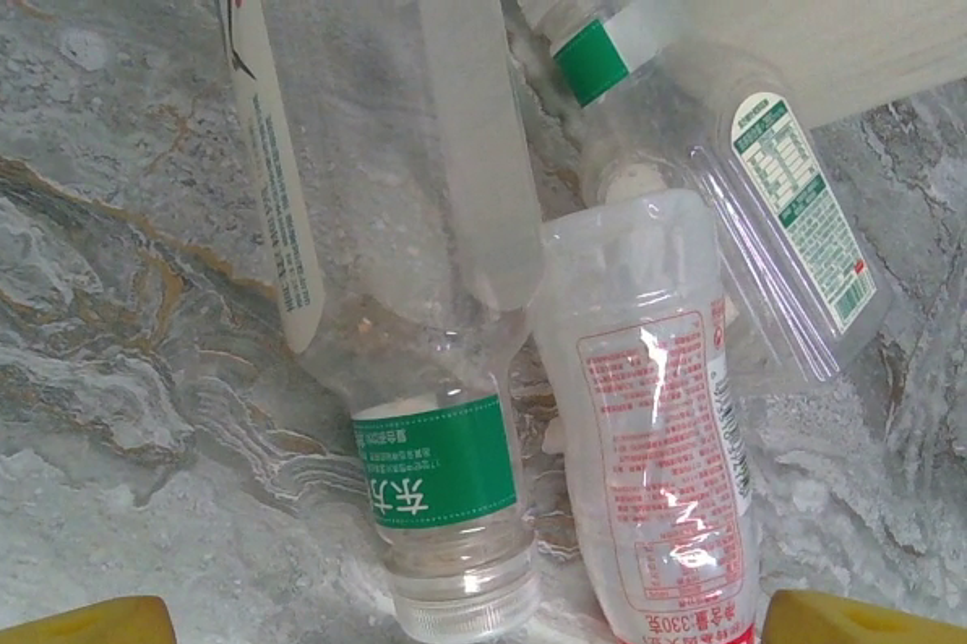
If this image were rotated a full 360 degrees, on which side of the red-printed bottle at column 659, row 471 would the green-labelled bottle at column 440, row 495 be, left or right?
Left

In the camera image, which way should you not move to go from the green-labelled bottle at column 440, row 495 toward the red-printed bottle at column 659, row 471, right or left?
Left

